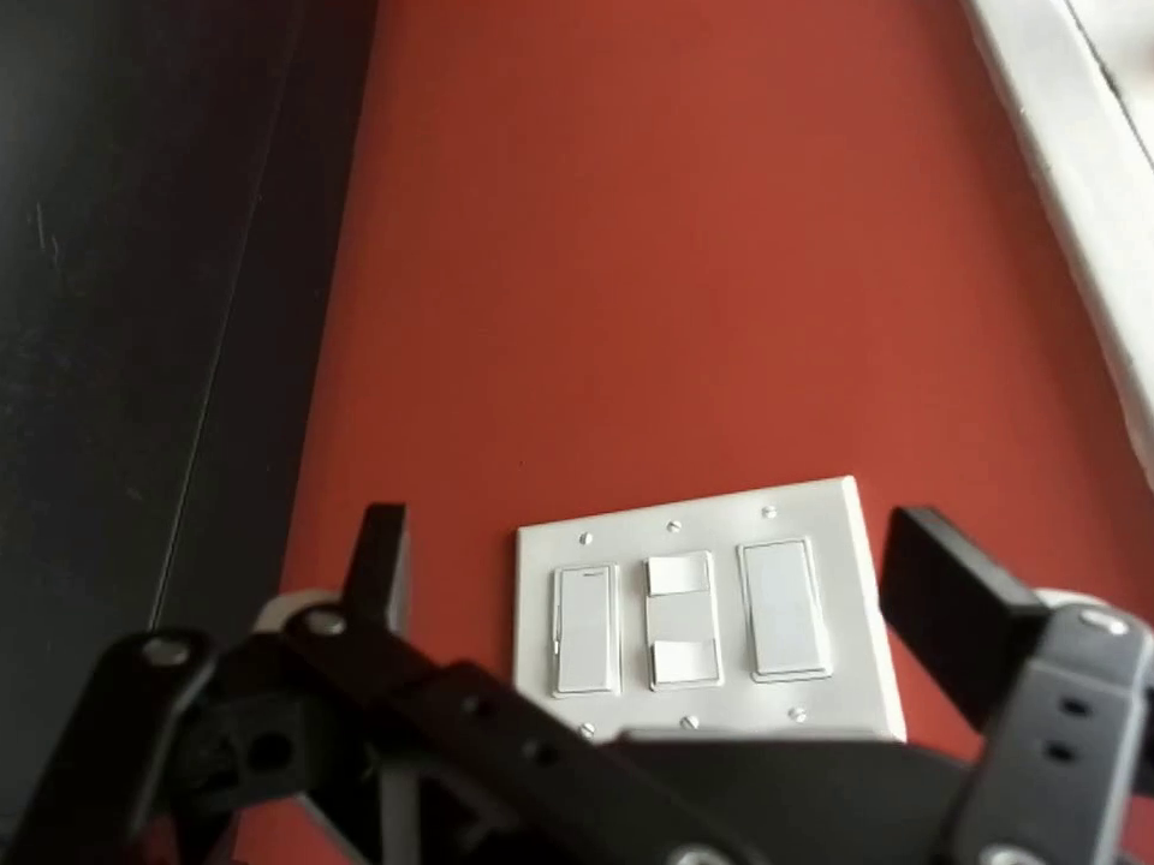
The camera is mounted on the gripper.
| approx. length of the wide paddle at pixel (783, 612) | 6.0cm |
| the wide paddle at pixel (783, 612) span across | 2.9cm |
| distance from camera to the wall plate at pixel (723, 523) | 42.1cm |
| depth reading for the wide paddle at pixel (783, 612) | 38.7cm |
